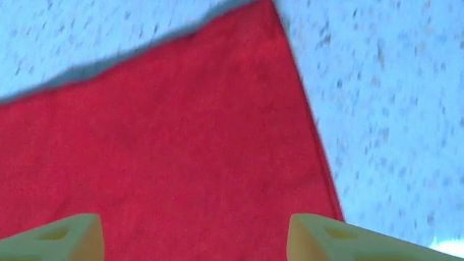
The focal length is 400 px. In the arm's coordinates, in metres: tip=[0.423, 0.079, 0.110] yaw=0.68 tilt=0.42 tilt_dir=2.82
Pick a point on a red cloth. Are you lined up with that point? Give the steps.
Red cloth: at (190, 145)
Where the gripper would land: (242, 138)
Error right in the picture ≈ -0.024 m
Error up in the picture ≈ -0.005 m
Picture right, in the arm's axes = (cos(yaw), sin(yaw)) = (cos(0.68), sin(0.68)) = (0.778, 0.629)
Picture up, in the arm's axes = (-sin(yaw), cos(yaw)) = (-0.629, 0.778)
Move = error right × picture right + error up × picture up = -0.024 × (0.778, 0.629) + (-0.005) × (-0.629, 0.778) = (-0.016, -0.019) m
Goal = tip + move = (0.423, 0.079) + (-0.016, -0.019) = (0.407, 0.060) m
Distance to move = √((-0.016)² + (-0.019)²) = 0.025 m
Lined up (within 0.02 m)? 0.025 ≥ 0.02, so no
